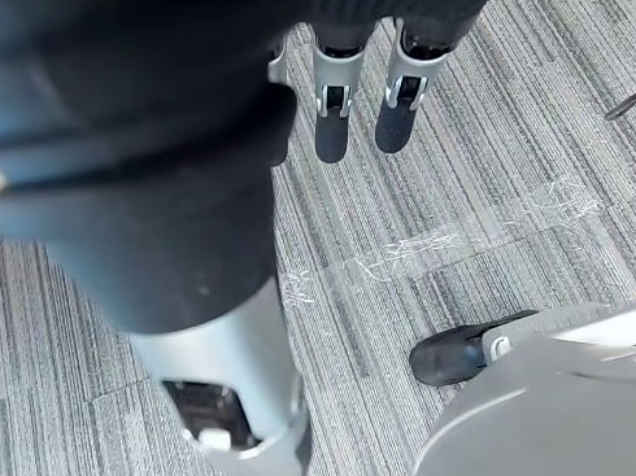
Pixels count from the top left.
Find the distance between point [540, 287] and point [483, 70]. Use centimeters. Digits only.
33.5
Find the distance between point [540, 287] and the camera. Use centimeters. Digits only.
55.0
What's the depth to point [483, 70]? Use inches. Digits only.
24.7
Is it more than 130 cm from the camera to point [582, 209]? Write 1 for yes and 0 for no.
0
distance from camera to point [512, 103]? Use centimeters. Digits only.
60.8
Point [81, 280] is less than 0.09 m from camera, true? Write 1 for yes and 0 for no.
1
